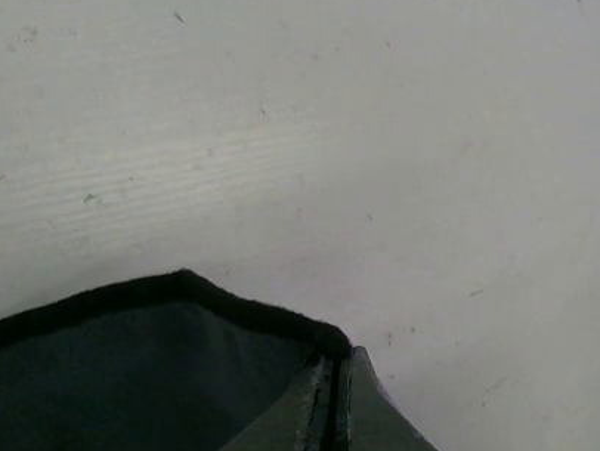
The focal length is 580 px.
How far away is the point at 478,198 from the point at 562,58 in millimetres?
116

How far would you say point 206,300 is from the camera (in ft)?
0.871

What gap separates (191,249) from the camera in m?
0.266

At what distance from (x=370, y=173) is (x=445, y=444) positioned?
0.158 metres

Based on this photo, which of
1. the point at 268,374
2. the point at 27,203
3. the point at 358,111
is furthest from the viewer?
the point at 358,111

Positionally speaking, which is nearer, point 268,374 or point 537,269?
point 268,374

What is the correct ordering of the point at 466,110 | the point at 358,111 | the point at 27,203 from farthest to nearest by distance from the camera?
the point at 466,110 → the point at 358,111 → the point at 27,203

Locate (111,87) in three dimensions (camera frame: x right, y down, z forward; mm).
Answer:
(-78, -57, 257)

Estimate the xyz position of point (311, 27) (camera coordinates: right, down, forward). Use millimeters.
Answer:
(6, -98, 292)

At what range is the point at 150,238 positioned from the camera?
0.260 m

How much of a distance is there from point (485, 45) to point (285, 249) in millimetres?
172

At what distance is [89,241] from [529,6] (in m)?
0.285

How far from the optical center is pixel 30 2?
0.812ft

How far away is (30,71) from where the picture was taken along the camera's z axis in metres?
0.247

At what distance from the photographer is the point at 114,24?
25.9 cm

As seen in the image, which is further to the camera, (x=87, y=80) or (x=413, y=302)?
(x=413, y=302)

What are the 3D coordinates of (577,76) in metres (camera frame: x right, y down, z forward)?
(0.180, -0.098, 0.359)

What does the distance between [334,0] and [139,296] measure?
173 mm

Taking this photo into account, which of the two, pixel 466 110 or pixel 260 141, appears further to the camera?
pixel 466 110

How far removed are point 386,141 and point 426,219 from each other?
0.158 ft

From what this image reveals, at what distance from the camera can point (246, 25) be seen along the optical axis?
0.918 ft

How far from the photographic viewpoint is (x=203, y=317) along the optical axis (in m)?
0.265

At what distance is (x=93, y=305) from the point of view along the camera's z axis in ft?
0.824
